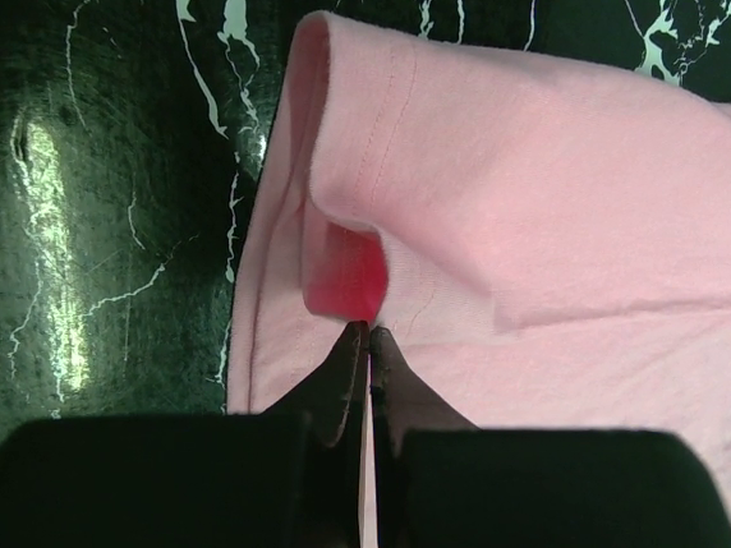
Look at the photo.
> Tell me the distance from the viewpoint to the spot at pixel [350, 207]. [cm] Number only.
15.6
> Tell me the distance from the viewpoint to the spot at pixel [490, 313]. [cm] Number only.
20.1
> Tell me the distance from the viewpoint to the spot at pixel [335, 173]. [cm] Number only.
15.0
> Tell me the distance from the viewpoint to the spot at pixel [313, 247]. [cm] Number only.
15.8
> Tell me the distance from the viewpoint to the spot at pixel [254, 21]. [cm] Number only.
13.4
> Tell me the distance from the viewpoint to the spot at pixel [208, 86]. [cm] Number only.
13.7
